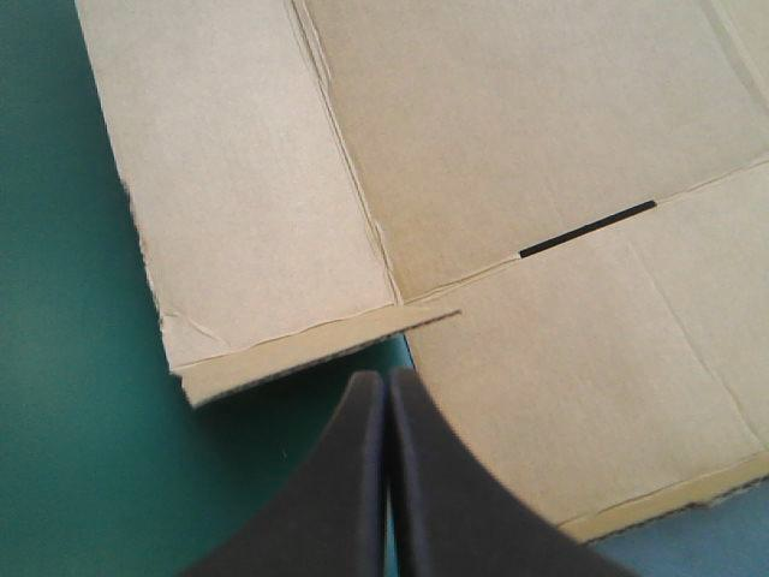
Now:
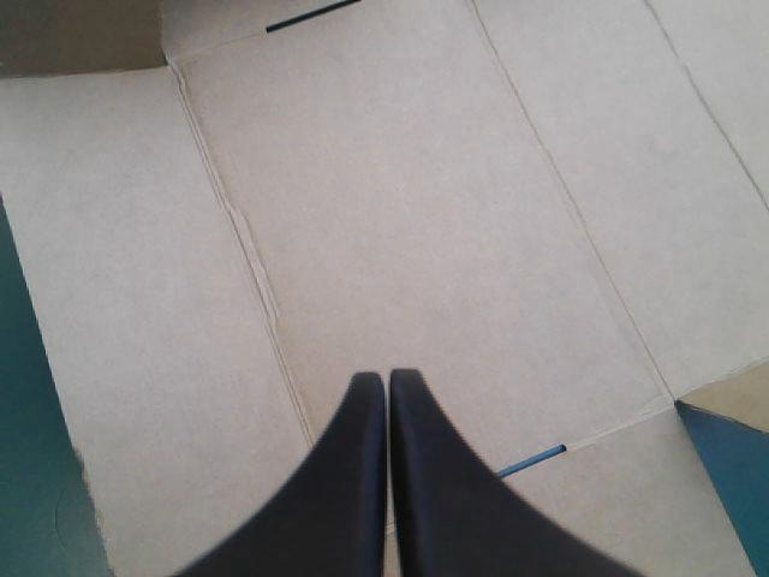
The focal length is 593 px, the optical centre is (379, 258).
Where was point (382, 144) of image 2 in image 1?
[428, 24]
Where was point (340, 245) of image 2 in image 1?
[388, 97]
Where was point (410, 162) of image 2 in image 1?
[455, 37]
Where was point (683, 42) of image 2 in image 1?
out of view
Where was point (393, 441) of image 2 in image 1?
on the gripper
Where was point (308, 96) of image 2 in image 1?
out of view
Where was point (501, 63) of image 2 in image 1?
out of view
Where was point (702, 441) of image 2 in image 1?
out of view
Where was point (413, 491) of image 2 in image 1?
on the gripper
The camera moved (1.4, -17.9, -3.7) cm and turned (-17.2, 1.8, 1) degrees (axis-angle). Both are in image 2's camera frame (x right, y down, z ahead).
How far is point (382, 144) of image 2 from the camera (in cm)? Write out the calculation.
Match in image 1: (428, 24)
Lens distortion: small
Without the rotation = (428, 24) rotated by (17.2, -1.8, -1) degrees = (410, -218)
Parallax in y = -218 − 144 = -362 px
Pixels from centre = -218 − 258 = -476 px
Depth = (focal length × move down − pixels from centre × move ahead) / parallax = (593 × (-17.9) − (-476) × (-3.7)) / (-362) = (-10614.7 − 1761.2) / (-362) = -12375.9 / (-362) = 34.2 cm
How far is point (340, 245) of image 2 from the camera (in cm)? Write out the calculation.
Match in image 1: (388, 97)
Lens distortion: small
Without the rotation = (388, 97) rotated by (17.2, -1.8, -1) degrees = (364, -118)
Parallax in y = -118 − 245 = -363 px
Pixels from centre = -118 − 258 = -376 px
Depth = (focal length × move down − pixels from centre × move ahead) / parallax = (593 × (-17.9) − (-376) × (-3.7)) / (-363) = (-10614.7 − 1391.2) / (-363) = -12005.9 / (-363) = 33.1 cm
